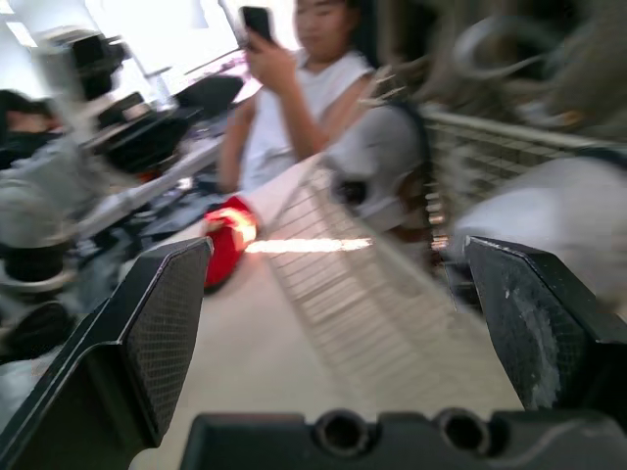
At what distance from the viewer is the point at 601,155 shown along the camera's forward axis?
5.16 inches

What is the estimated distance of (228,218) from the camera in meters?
0.553

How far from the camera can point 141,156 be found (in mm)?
291

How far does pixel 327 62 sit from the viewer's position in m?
1.001

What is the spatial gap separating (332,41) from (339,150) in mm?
847

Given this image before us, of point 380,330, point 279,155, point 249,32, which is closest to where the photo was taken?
point 380,330

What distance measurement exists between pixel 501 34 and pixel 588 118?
0.048 metres

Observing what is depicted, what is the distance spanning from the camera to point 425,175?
0.257 meters

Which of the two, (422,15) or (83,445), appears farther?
(422,15)

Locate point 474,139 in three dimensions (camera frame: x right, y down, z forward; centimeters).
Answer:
(9.4, -5.6, 21.6)

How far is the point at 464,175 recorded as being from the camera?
250 mm

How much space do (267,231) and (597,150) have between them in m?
0.500

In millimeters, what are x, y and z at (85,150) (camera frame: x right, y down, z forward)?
(-177, -68, 297)

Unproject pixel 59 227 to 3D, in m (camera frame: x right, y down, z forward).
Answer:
(-0.236, -0.008, 0.355)

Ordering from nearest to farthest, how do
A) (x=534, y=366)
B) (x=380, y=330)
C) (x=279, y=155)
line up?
(x=534, y=366), (x=380, y=330), (x=279, y=155)

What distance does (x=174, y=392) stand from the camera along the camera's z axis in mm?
76

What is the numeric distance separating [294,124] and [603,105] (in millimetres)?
774

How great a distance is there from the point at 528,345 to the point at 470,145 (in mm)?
176

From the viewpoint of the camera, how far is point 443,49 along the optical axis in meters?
0.191

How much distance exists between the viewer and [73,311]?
1.344ft

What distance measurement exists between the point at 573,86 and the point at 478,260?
9.3 centimetres

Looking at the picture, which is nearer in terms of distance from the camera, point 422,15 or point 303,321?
point 422,15

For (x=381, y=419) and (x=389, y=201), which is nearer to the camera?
(x=381, y=419)
